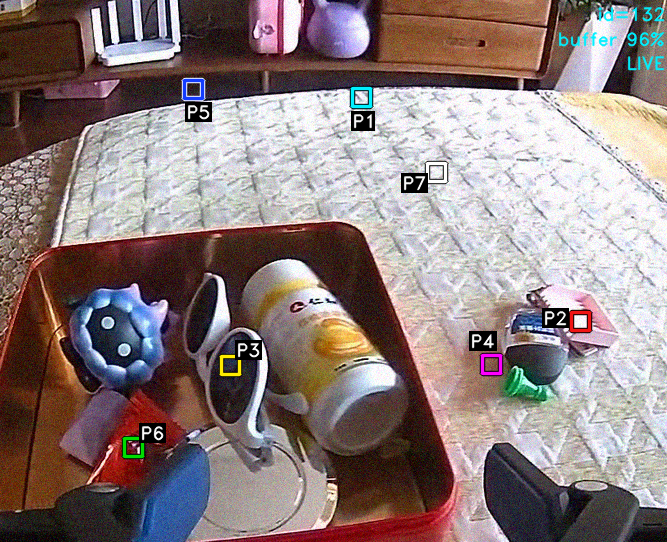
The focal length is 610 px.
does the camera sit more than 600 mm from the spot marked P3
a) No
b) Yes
a
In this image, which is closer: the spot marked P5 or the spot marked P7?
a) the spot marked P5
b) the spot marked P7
b
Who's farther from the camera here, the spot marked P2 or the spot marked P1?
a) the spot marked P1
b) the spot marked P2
a
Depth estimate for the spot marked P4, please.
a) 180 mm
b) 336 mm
b
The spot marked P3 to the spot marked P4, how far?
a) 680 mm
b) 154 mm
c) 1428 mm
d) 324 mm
b
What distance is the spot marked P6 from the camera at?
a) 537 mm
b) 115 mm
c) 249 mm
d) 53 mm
c
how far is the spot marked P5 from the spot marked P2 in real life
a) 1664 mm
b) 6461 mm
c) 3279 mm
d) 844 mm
a
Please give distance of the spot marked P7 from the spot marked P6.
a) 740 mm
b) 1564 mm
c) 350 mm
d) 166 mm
c
